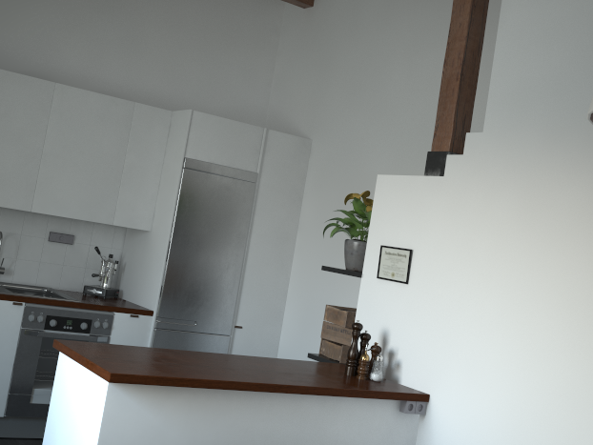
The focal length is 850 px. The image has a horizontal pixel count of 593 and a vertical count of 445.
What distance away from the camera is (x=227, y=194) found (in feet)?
20.2

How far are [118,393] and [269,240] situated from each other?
3.12 m

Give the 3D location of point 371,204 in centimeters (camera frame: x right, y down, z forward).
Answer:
(45, -11, 516)

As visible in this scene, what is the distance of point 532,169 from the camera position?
3.90 m

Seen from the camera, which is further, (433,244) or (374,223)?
(374,223)

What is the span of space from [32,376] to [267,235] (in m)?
1.97

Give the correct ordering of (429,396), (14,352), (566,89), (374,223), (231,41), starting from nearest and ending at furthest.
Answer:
(566,89) → (429,396) → (374,223) → (14,352) → (231,41)

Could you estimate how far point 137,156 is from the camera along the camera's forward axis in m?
6.08

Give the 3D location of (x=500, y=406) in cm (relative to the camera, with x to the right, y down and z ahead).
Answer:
(90, 81, 387)

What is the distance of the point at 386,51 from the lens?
235 inches

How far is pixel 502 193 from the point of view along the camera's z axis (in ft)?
13.2

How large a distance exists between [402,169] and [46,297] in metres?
2.50

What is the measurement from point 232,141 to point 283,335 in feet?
5.03

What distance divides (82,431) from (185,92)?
378 cm

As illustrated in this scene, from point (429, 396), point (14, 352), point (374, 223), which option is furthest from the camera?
point (14, 352)

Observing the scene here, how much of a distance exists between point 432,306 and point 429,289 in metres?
0.09

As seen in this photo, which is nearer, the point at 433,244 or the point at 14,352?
the point at 433,244

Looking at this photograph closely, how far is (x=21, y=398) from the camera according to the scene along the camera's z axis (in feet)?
17.9

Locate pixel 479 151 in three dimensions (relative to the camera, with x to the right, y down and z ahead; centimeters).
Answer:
(90, -35, 420)

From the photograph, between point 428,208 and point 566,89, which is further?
point 428,208

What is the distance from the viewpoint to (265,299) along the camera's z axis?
643 centimetres

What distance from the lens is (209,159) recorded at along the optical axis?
19.9 feet

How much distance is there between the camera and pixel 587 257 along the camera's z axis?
3598mm
